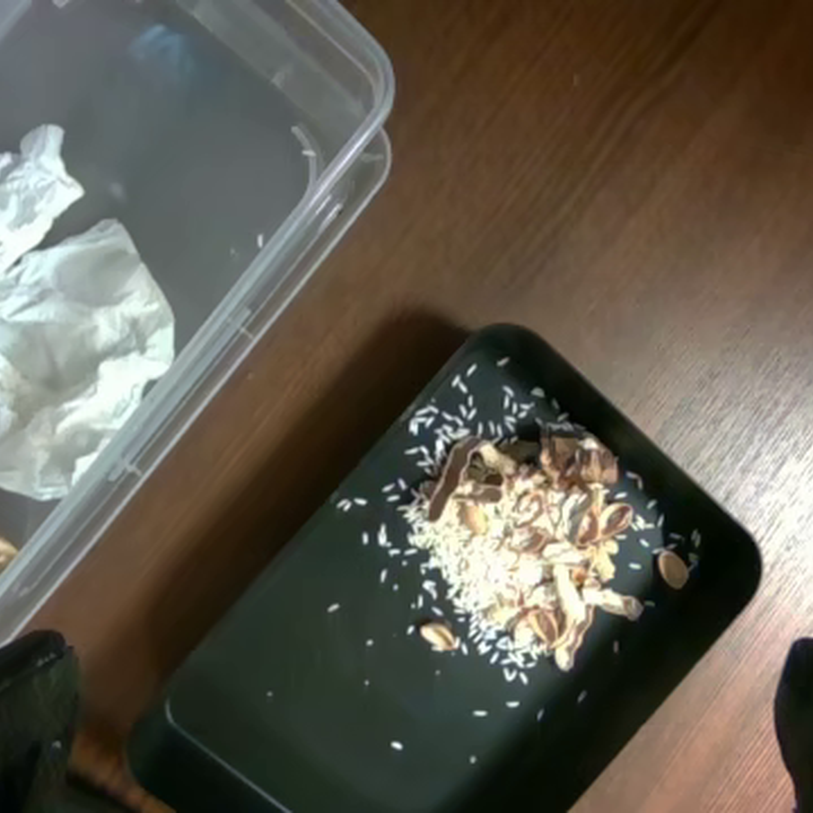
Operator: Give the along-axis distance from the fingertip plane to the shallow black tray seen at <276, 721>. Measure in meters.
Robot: 0.196
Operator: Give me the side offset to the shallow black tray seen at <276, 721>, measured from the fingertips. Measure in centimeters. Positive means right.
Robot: -7.5
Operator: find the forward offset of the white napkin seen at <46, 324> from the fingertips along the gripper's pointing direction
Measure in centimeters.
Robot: 23.7
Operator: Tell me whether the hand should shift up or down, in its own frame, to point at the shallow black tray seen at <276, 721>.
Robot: down
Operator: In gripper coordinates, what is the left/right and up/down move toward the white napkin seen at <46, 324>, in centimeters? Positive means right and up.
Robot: -16.9, -3.1
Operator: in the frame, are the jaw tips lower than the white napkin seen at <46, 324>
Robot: yes
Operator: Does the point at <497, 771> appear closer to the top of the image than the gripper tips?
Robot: no
